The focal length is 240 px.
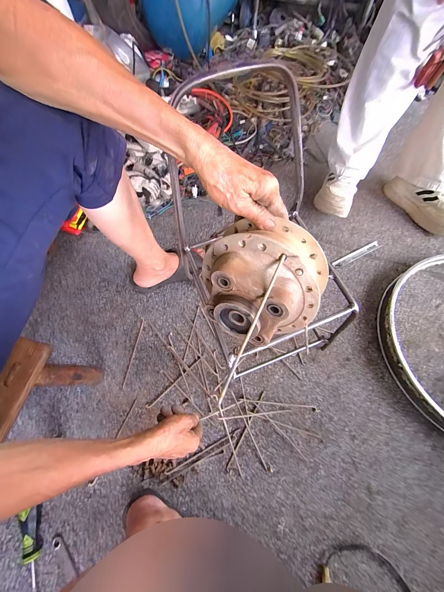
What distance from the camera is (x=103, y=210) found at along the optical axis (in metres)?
0.365

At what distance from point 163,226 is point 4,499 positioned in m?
0.650

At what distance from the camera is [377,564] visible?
43.2 cm

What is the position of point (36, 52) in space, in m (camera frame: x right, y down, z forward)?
(-0.158, -0.207, 0.202)

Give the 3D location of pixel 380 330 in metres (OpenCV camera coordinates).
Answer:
(0.400, 0.088, 0.603)

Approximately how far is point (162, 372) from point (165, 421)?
0.207 meters

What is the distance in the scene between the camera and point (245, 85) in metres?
0.896

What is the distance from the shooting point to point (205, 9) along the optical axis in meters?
0.859

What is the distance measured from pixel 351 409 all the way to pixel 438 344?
0.967 ft

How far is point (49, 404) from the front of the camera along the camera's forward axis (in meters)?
0.538

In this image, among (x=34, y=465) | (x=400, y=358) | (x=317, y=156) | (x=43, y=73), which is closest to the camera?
(x=43, y=73)

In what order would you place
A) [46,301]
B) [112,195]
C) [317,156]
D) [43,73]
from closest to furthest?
[43,73], [112,195], [46,301], [317,156]

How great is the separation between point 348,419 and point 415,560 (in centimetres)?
24.1

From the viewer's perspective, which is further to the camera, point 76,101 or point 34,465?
point 34,465

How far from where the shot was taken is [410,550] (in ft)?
1.450

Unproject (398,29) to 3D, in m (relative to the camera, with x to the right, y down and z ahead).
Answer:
(0.350, -0.530, 0.475)

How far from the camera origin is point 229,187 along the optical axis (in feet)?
0.823

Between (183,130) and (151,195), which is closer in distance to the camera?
(183,130)

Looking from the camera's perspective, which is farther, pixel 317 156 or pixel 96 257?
pixel 317 156

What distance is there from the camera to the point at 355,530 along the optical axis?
450 millimetres

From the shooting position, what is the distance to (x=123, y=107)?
0.229 meters

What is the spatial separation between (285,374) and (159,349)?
0.308 m

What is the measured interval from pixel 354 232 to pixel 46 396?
0.935 m
